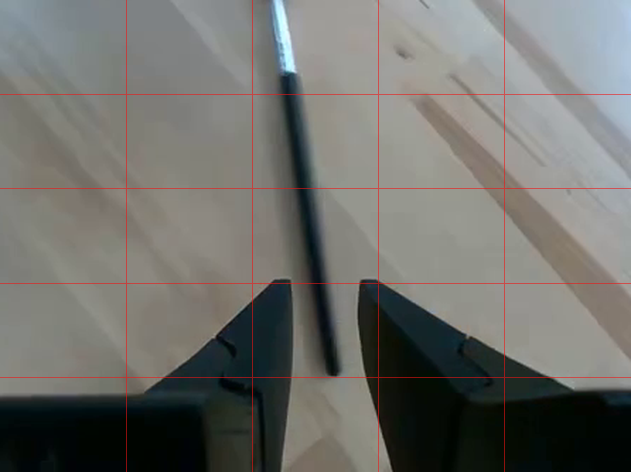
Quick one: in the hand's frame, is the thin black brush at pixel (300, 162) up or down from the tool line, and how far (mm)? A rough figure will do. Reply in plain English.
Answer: To bring the jaws onto the thin black brush at pixel (300, 162) vertically in the wrist view, the gripper should travel 18 millimetres up.
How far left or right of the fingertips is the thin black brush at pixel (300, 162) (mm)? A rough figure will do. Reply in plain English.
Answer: For the fingers to line up with the thin black brush at pixel (300, 162), the hand should shift 7 millimetres left.
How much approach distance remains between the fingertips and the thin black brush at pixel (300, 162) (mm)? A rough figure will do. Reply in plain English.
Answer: Depth-wise, along the approach, the thin black brush at pixel (300, 162) lies in front of the fingers by 58 millimetres.
